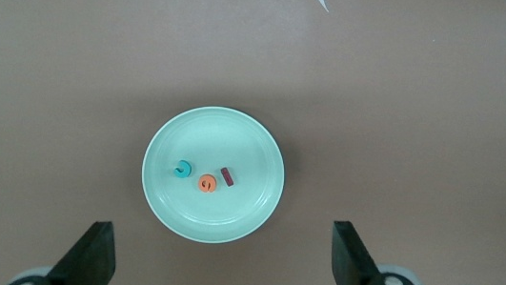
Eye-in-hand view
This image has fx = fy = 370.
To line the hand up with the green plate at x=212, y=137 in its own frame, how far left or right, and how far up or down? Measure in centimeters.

4.1 centimeters left and 3.7 centimeters down

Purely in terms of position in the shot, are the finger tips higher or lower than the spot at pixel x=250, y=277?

higher

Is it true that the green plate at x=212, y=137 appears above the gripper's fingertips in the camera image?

yes

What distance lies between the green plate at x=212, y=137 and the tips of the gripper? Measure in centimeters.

approximately 36.4 centimeters

